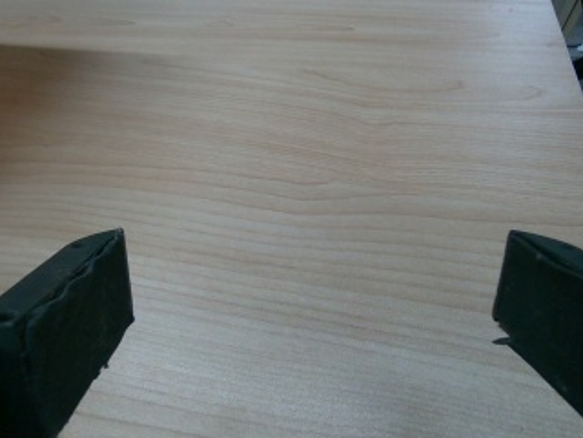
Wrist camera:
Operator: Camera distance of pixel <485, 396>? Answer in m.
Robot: Seen from the camera, pixel <485, 396> lies at a depth of 0.13 metres.
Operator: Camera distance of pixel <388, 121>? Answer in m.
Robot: Seen from the camera, pixel <388, 121> lies at a depth of 0.23 metres.
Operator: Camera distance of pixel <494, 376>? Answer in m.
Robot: Seen from the camera, pixel <494, 376> lies at a depth of 0.14 metres.
